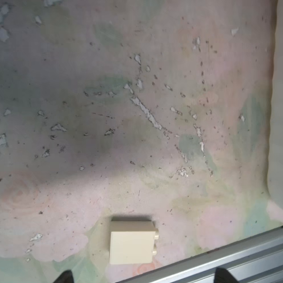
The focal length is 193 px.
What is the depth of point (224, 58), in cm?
14.7
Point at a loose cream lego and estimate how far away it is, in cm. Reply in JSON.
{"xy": [132, 242], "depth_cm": 16.5}
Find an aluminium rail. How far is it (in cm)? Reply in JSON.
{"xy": [202, 278], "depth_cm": 21.0}
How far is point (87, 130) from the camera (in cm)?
14.6
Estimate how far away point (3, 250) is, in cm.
16.3
